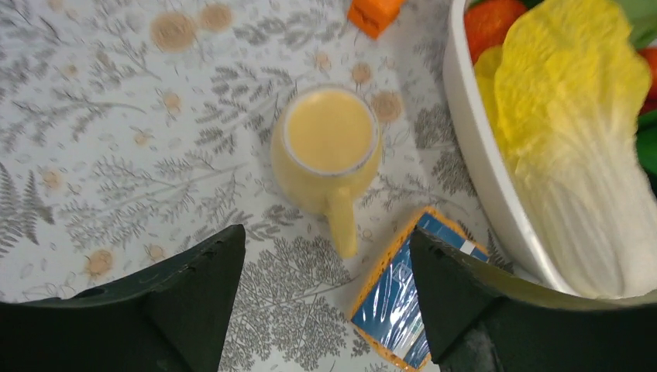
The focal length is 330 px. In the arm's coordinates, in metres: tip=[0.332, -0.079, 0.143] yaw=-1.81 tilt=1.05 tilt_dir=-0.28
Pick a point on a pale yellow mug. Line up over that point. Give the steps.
Pale yellow mug: at (327, 133)
Spot straight below the gripper: (316, 239)
Offset right in the image ~ 0.003 m
Offset up in the image ~ 0.056 m
Image right, in the arm's axes = (cos(yaw), sin(yaw)) = (cos(-1.81), sin(-1.81)) = (-0.237, -0.972)
Image up, in the arm's axes = (-sin(yaw), cos(yaw)) = (0.972, -0.237)
Move = offset right * image right + offset up * image up = 0.003 * (-0.237, -0.972) + 0.056 * (0.972, -0.237) = (0.054, -0.016) m
Target = tip + move = (0.332, -0.079) + (0.054, -0.016) = (0.386, -0.095) m
Distance to move = sqrt(0.054**2 + (-0.016)**2) = 0.056 m
Lined up before moving (within 0.02 m)? 0.056 >= 0.02, so no
